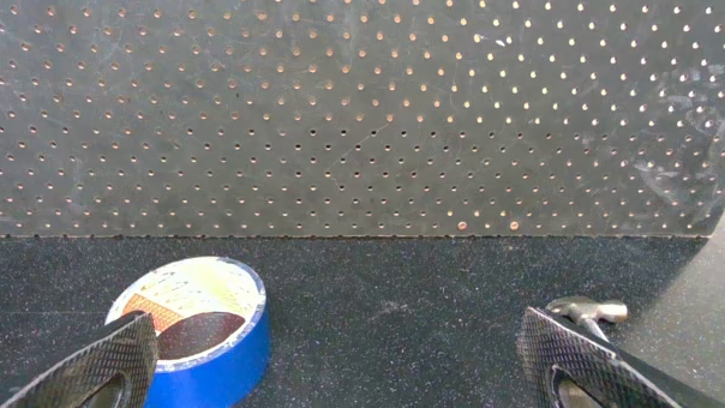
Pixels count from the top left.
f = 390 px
Depth-wise, along the approach, the hammer located at 579,307 lies in front of the fingers by 14cm.
Along the tool axis, the tape roll located at 201,294 sits beyond the tool tip by 14cm.
Taken left-right from the claw, the tape roll located at 201,294 is located 10cm left.
The left/right displacement of the hammer located at 579,307 relative to the tool tip is 17cm right.
